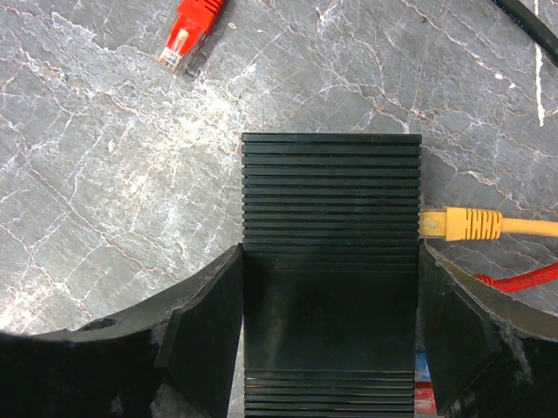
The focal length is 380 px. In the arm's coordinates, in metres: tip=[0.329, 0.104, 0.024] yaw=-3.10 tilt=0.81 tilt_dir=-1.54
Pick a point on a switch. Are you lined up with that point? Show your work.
Switch: at (331, 261)
Where the gripper would land if lowered straight down: (332, 252)
Offset right in the image ≈ 0.000 m
Offset up in the image ≈ -0.001 m
Image right, in the arm's axes = (cos(yaw), sin(yaw)) = (cos(-3.10), sin(-3.10)) = (-0.999, -0.042)
Image up, in the arm's axes = (-sin(yaw), cos(yaw)) = (0.042, -0.999)
Move = offset right · image right + offset up · image up = 0.000 · (-0.999, -0.042) + (-0.001) · (0.042, -0.999) = (0.000, 0.001) m
New position = tip + move = (0.329, 0.104) + (0.000, 0.001) = (0.329, 0.105) m
Length of the move = √(0.000² + 0.001²) = 0.001 m
Lined up (within 0.02 m)? 0.001 < 0.02, so yes
